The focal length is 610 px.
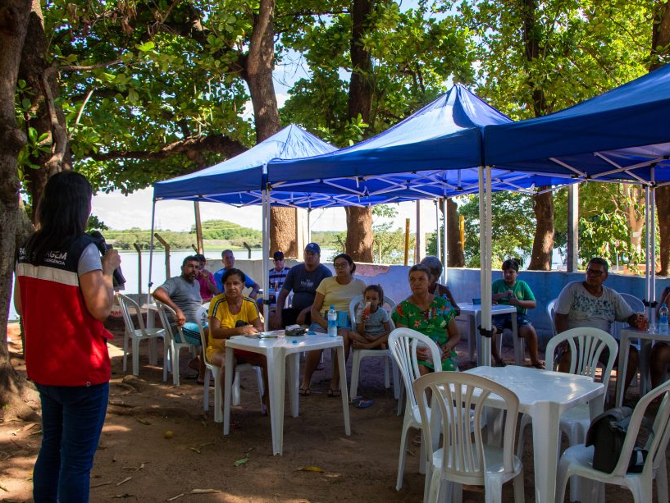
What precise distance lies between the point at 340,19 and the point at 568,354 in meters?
9.17

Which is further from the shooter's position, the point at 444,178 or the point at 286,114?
the point at 286,114

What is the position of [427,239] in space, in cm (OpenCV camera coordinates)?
(493, -65, 3227)

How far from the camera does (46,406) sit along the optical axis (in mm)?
2519

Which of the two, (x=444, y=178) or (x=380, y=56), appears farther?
(x=380, y=56)

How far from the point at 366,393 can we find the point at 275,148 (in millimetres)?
3012

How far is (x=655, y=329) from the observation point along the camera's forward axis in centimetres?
510

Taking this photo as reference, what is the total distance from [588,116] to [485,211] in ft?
3.50

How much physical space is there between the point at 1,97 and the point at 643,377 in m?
5.86

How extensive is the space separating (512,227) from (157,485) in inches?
974

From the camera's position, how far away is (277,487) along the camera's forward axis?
146 inches

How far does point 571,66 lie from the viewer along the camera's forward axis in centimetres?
1267

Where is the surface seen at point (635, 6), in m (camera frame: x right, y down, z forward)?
(5.84, -4.74, 11.69)

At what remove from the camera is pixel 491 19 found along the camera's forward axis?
13239 millimetres

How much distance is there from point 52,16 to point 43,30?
210 centimetres

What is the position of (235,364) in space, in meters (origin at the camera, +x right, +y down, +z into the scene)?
(-0.81, 0.93, 5.01)

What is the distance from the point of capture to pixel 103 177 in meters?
14.6

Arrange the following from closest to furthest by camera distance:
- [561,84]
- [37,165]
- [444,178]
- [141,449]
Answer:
[141,449] → [37,165] → [444,178] → [561,84]

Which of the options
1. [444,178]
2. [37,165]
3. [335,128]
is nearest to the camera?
[37,165]

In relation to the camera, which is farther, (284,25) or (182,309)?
(284,25)

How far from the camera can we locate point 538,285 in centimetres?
857

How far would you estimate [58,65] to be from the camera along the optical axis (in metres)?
7.70

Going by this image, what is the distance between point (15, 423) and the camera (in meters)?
4.72
